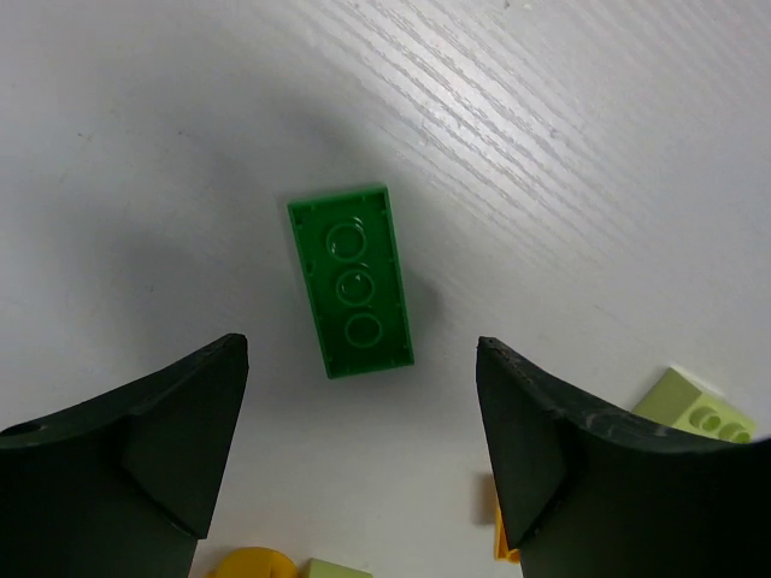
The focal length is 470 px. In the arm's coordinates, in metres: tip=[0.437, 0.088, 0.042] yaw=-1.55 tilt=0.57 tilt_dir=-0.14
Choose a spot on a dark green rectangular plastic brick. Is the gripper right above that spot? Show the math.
Dark green rectangular plastic brick: at (343, 231)
Spot straight below the gripper: (356, 325)
Error right in the image ≈ -0.003 m
Error up in the image ≈ 0.033 m
Image right, in the arm's axes = (cos(yaw), sin(yaw)) = (cos(-1.55), sin(-1.55)) = (0.021, -1.000)
Image up, in the arm's axes = (-sin(yaw), cos(yaw)) = (1.000, 0.021)
Move = error right · image right + error up · image up = -0.003 · (0.021, -1.000) + 0.033 · (1.000, 0.021) = (0.033, 0.004) m
Goal = tip + move = (0.437, 0.088) + (0.033, 0.004) = (0.470, 0.092) m
Distance to move = √(0.033² + 0.004²) = 0.033 m
Lined up (within 0.02 m)? 0.033 ≥ 0.02, so no
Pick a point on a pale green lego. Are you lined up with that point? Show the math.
Pale green lego: at (678, 403)
Spot straight below the gripper: (356, 325)
Error right in the image ≈ 0.124 m
Error up in the image ≈ -0.036 m
Image right, in the arm's axes = (cos(yaw), sin(yaw)) = (cos(-1.55), sin(-1.55)) = (0.021, -1.000)
Image up, in the arm's axes = (-sin(yaw), cos(yaw)) = (1.000, 0.021)
Move = error right · image right + error up · image up = 0.124 · (0.021, -1.000) + (-0.036) · (1.000, 0.021) = (-0.033, -0.125) m
Goal = tip + move = (0.437, 0.088) + (-0.033, -0.125) = (0.404, -0.037) m
Distance to move = √((-0.033)² + (-0.125)²) = 0.129 m
Lined up (within 0.02 m)? 0.129 ≥ 0.02, so no
